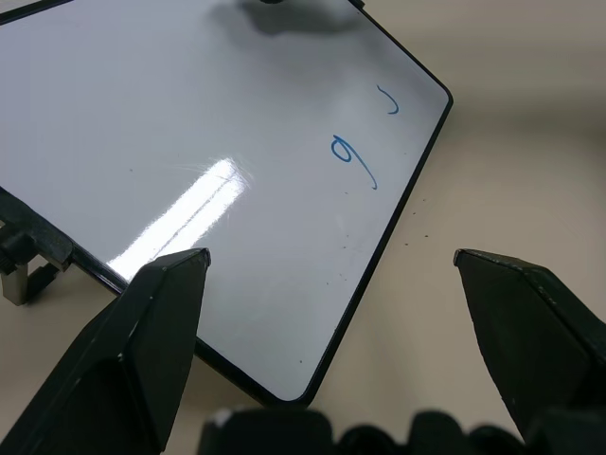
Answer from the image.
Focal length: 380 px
Query: Okay, point <276, 214> versus point <285, 366>: which one's closer to the camera?
Result: point <285, 366>
Query: Point <279, 331> — depth?
Result: approximately 145 millimeters
Query: Could you tell me how far apart point <276, 214> and point <279, 331> really are?
Result: approximately 52 millimeters
Query: What is the distance between the camera and point <228, 224>?
Result: approximately 155 millimeters
Query: So how far is point <293, 324> from point <343, 358>?
Result: approximately 26 millimeters
Query: When you look at this photo, can you tell me which of the two, point <343, 358> or point <57, 193>, is positioned farther away from the camera that took it?
Result: point <343, 358>
